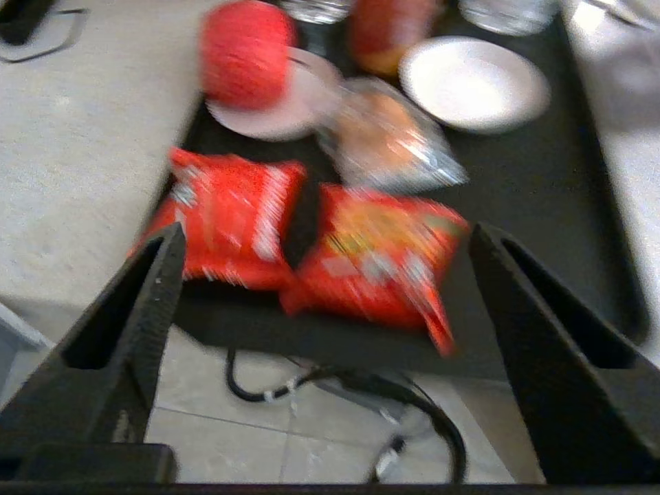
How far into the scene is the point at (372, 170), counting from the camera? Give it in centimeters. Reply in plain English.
Relative to the camera, the point at (372, 170) sits at a depth of 31.4cm.
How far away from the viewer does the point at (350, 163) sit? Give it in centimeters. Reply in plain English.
Measured from the camera, the point at (350, 163) is 31.9cm away.
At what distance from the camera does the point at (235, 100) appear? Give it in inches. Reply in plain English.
The camera sees the point at (235, 100) at a depth of 13.8in.
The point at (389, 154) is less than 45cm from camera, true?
Yes
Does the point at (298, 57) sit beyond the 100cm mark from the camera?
No
